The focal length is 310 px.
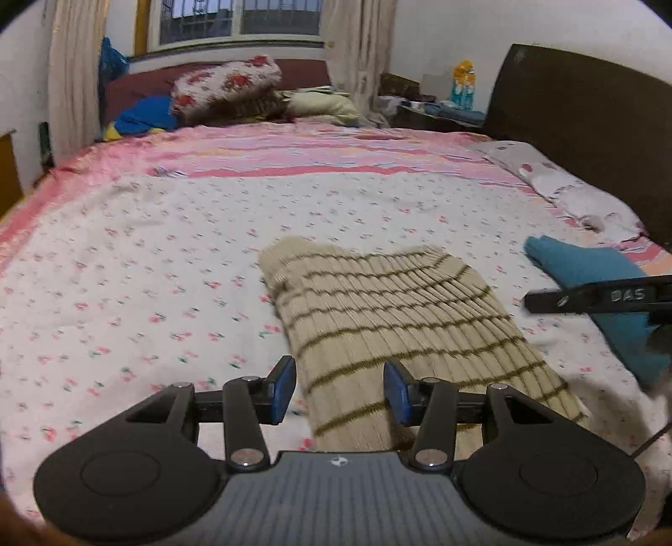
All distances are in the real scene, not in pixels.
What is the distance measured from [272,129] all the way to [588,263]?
3.319 feet

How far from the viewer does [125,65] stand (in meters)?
1.364

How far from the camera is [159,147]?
762 millimetres

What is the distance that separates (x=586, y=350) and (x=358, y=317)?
0.308m

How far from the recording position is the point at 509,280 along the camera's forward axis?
38.4cm

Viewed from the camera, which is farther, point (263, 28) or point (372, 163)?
point (263, 28)

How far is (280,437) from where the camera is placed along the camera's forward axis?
0.201 meters

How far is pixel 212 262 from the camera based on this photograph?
344 millimetres

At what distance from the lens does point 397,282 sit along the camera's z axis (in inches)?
11.00

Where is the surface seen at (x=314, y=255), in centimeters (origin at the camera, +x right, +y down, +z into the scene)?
(-2.3, -3.3, 29.2)

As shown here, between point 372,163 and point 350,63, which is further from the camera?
point 350,63

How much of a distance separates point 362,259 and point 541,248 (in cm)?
31.1

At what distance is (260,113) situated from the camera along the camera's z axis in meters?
1.507

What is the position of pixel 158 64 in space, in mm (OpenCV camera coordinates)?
(-1252, -1577, 1478)

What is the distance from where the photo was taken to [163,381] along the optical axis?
0.211 m

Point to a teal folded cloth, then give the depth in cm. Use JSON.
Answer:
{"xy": [589, 263], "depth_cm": 34.8}

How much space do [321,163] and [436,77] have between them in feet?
5.956

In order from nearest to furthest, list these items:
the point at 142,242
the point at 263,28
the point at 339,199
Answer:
the point at 142,242, the point at 339,199, the point at 263,28

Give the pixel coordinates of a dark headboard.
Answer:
(588, 126)
